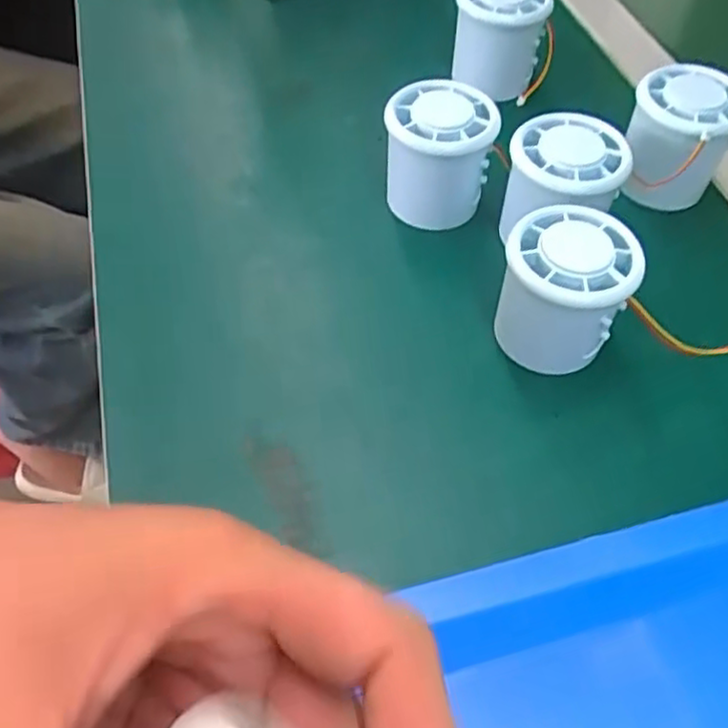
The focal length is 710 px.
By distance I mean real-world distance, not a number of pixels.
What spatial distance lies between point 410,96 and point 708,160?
166 millimetres

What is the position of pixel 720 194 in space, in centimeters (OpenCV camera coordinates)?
(19.8, -9.4, 39.3)

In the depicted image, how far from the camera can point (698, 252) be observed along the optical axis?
38.9cm

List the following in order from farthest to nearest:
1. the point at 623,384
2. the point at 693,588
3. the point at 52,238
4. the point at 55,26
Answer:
1. the point at 55,26
2. the point at 52,238
3. the point at 623,384
4. the point at 693,588

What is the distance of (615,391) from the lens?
0.32 metres

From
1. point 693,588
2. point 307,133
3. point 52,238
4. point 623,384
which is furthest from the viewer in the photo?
point 52,238

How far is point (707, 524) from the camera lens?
0.831 feet

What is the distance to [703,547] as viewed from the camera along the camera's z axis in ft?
0.82

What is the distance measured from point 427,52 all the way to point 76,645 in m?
0.43

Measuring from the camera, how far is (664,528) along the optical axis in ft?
0.83

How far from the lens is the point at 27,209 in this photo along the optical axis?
71.2cm

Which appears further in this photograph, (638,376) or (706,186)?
(706,186)

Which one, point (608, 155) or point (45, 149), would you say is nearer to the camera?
point (608, 155)

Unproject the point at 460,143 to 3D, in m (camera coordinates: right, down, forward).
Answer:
(0.047, -0.107, 0.346)

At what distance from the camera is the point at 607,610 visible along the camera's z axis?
0.800 ft

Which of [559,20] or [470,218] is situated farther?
[559,20]

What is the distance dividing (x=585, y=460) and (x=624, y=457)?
0.02m

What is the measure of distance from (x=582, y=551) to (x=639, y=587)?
24 millimetres

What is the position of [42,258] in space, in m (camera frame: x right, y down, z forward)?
(-0.310, -0.102, 0.684)

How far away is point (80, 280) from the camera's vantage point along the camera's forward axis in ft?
2.25

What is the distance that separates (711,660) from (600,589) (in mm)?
49

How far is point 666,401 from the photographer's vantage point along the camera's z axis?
31.6 centimetres

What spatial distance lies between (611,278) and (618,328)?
4.5 centimetres
